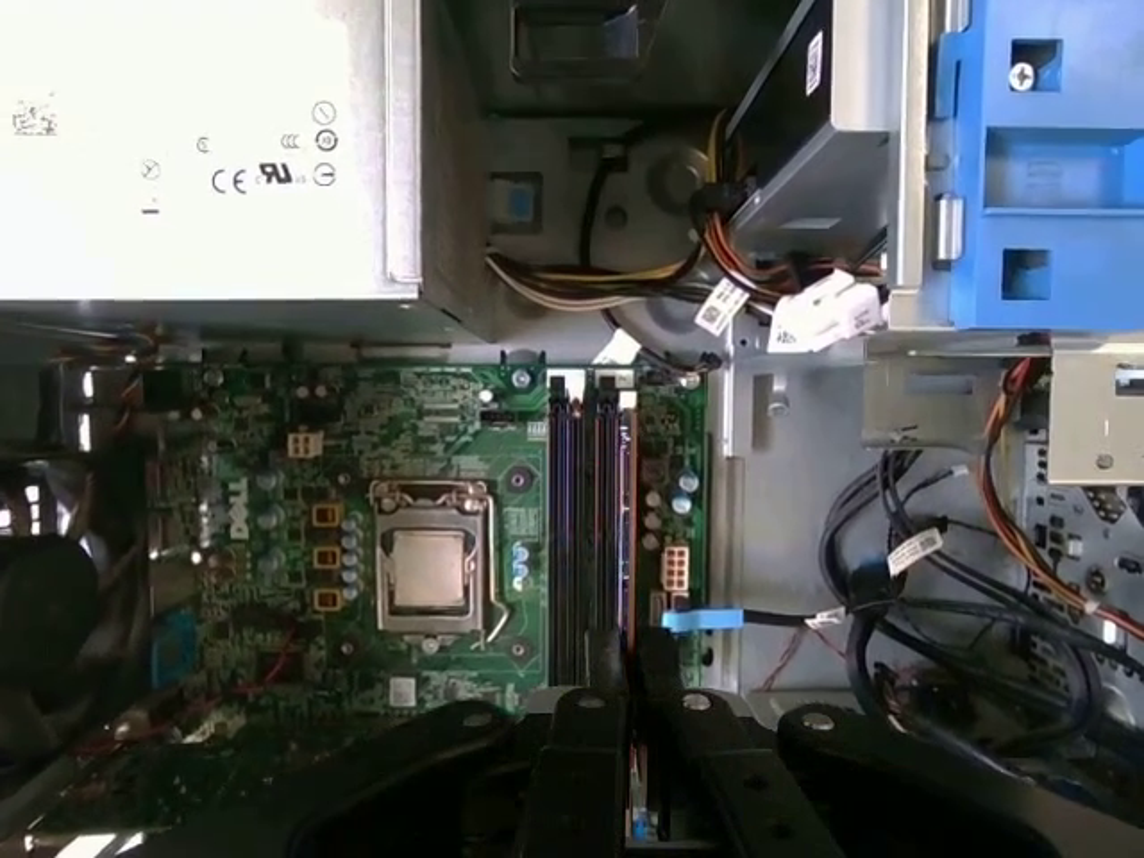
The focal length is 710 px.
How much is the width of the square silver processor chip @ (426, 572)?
0.032 meters

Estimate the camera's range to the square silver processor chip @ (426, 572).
0.303 meters

